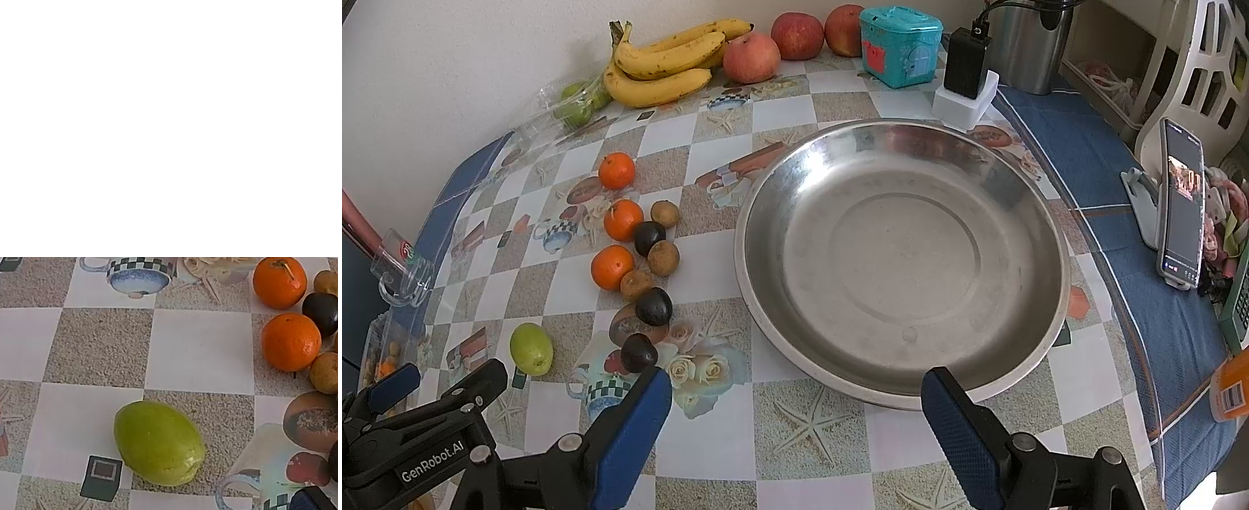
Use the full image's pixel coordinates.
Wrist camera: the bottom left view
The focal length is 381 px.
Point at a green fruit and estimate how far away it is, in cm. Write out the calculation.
Position in the image: (159, 444)
Endpoints: (123, 407), (193, 478)
Apparent size = √((193 − 123)² + (478 − 407)²) = 100 px
Actual size ≈ 5.0 cm
Distance = focal length × actual size ÷ apparent size = 381 × 5.0 ÷ 100 = 19.1 cm
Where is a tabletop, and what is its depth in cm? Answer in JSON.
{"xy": [60, 335], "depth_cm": 25.5}
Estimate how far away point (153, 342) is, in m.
0.241
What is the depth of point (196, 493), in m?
0.193
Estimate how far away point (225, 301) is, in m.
0.250
